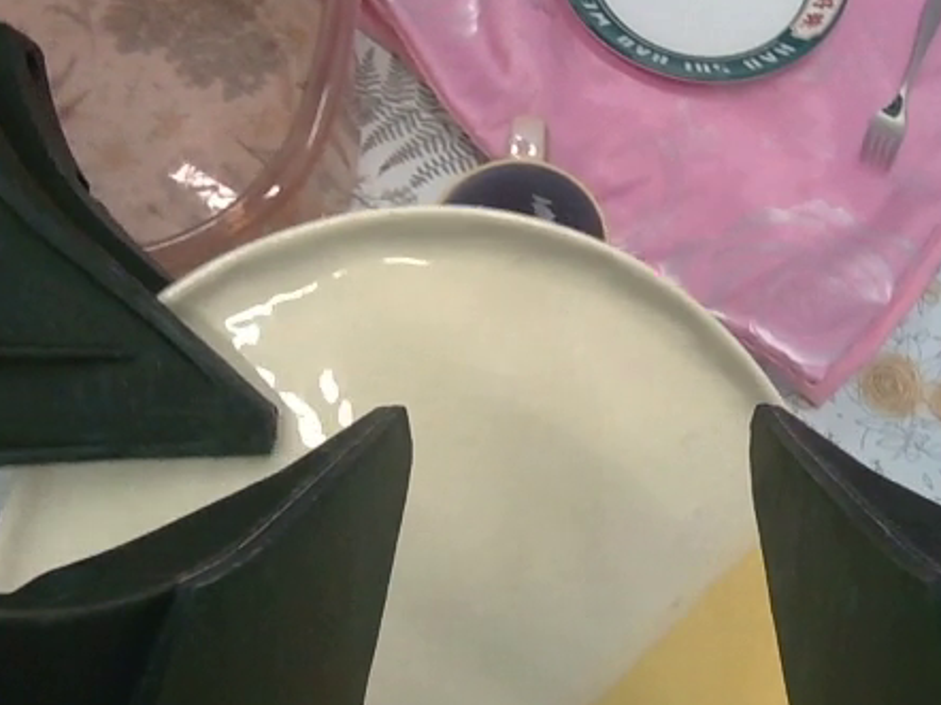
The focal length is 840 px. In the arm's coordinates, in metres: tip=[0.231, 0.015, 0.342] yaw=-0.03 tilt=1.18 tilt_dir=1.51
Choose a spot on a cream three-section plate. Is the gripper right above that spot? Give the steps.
Cream three-section plate: at (578, 663)
Spot straight below the gripper: (564, 470)
Gap right in the picture ≈ 0.003 m
Gap up in the picture ≈ -0.044 m
Picture right, in the arm's axes = (cos(yaw), sin(yaw)) = (cos(-0.03), sin(-0.03)) = (1.000, -0.030)
Picture up, in the arm's axes = (-sin(yaw), cos(yaw)) = (0.030, 1.000)
Move = gap right · picture right + gap up · picture up = 0.003 · (1.000, -0.030) + (-0.044) · (0.030, 1.000) = (0.002, -0.044) m
Goal = tip + move = (0.231, 0.015) + (0.002, -0.044) = (0.233, -0.029) m
Distance to move = √(0.002² + (-0.044)²) = 0.044 m
Lined up (within 0.02 m)? 0.044 ≥ 0.02, so no
